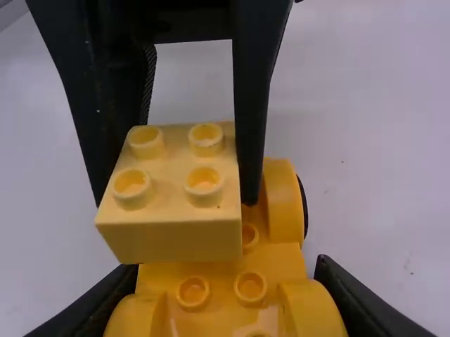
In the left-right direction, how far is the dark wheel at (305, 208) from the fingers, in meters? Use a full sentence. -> The left/right displacement of the dark wheel at (305, 208) relative to the tool tip is 0.027 metres to the right.
